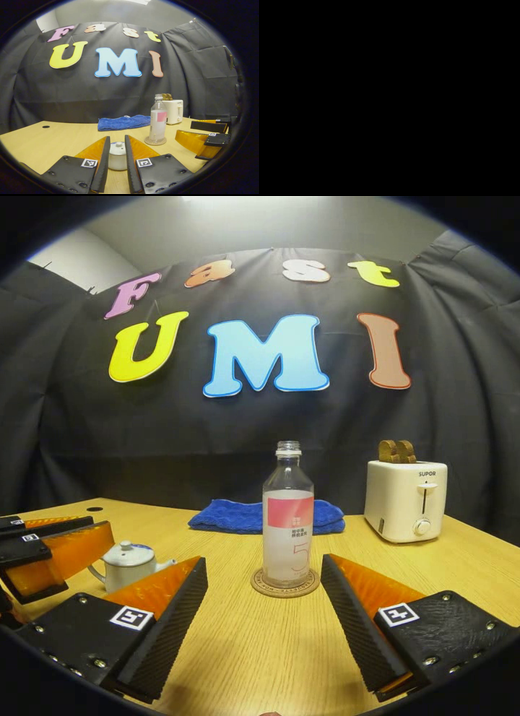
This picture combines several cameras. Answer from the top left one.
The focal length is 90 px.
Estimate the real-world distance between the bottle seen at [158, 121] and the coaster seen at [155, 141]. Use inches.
3.9

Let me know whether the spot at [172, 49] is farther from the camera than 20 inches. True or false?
true

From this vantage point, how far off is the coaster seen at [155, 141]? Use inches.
11.3

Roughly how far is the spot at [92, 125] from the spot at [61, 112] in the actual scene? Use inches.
10.9

